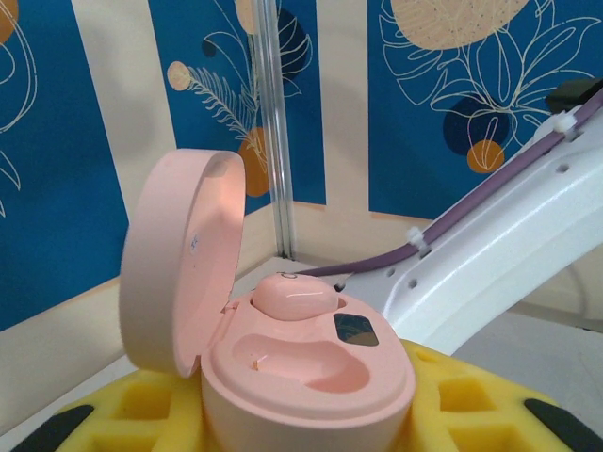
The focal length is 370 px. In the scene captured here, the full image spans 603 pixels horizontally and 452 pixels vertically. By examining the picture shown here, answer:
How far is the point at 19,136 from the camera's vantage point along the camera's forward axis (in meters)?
0.482

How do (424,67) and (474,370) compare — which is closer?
(474,370)

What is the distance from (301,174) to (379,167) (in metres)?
0.205

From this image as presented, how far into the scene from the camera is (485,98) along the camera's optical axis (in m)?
0.632

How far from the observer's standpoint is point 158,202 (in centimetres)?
5.3

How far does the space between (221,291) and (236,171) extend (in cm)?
3.0

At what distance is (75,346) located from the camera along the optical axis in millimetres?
578

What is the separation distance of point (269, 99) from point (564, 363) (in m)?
0.742

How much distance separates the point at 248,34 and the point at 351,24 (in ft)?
0.750

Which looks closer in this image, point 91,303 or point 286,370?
point 286,370

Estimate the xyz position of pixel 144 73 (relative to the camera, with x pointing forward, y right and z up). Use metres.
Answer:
(0.611, -0.261, 0.252)

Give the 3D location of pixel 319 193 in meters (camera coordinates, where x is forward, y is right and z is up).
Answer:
(0.893, 0.043, 0.077)

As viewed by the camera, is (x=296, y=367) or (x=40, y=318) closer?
(x=296, y=367)

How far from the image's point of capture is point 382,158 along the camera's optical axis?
77.5cm

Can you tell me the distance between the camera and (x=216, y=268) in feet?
0.298

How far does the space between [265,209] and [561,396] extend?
67.6cm

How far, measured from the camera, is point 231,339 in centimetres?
6.8

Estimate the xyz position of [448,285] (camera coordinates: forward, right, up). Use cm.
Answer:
(18.4, 7.3, -3.0)

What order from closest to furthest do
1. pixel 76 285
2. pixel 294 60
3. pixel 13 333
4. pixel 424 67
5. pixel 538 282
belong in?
pixel 538 282 < pixel 13 333 < pixel 76 285 < pixel 424 67 < pixel 294 60

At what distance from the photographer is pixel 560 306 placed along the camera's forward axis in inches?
26.50

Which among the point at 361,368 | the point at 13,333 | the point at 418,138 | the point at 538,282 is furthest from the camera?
the point at 418,138

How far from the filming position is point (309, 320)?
0.081 metres

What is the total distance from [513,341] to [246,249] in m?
0.570
